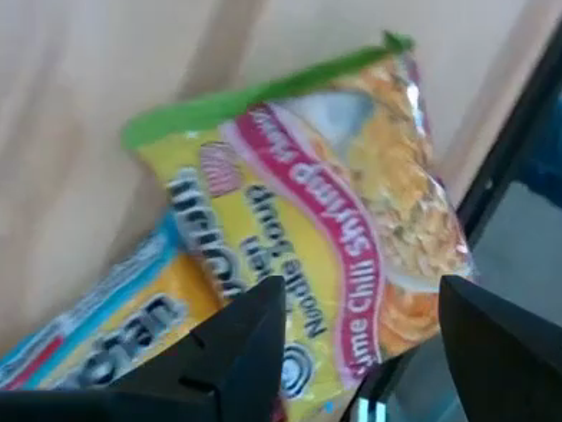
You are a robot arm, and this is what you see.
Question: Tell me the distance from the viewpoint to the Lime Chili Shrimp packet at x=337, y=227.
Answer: About 6.5 in.

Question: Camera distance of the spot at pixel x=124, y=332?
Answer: About 6.7 in.

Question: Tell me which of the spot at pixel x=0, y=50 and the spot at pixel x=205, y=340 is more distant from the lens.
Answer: The spot at pixel x=0, y=50.

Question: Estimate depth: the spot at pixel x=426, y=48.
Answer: About 7.8 in.

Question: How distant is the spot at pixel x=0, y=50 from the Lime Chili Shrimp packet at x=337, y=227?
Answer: About 4.9 in.

